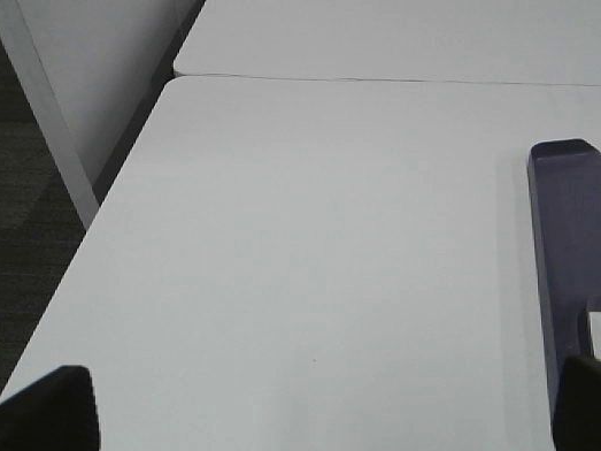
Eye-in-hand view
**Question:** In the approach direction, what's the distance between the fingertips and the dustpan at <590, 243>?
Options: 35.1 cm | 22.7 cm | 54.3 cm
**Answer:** 35.1 cm

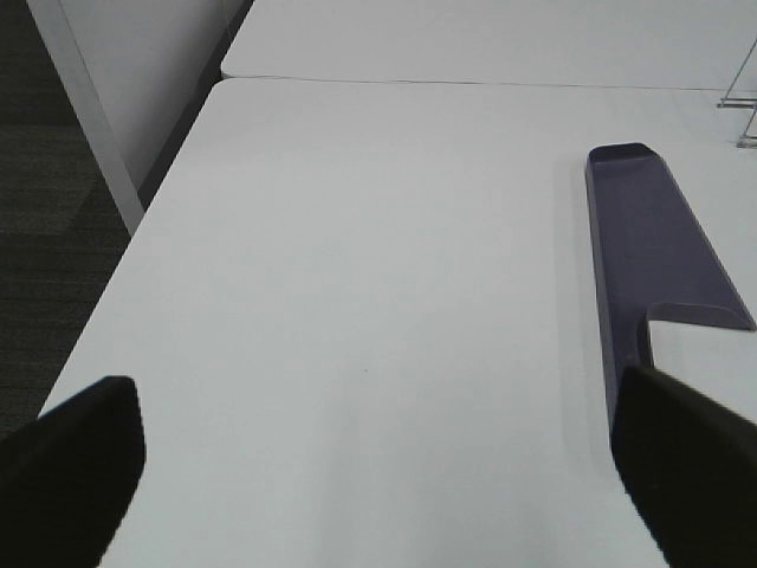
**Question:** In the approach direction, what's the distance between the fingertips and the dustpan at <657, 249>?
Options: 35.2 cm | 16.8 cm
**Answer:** 35.2 cm

